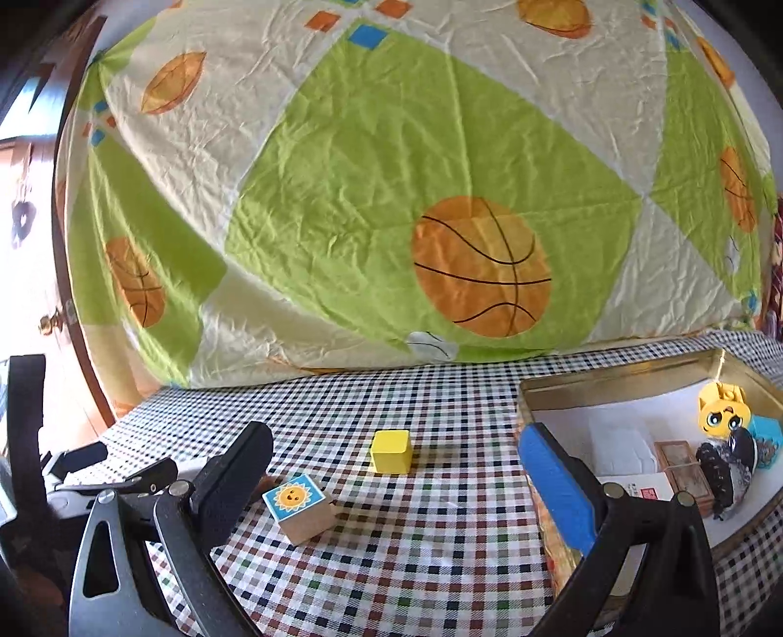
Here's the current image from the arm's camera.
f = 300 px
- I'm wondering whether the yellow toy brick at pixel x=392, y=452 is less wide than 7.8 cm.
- yep
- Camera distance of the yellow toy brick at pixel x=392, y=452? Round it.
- 22 cm
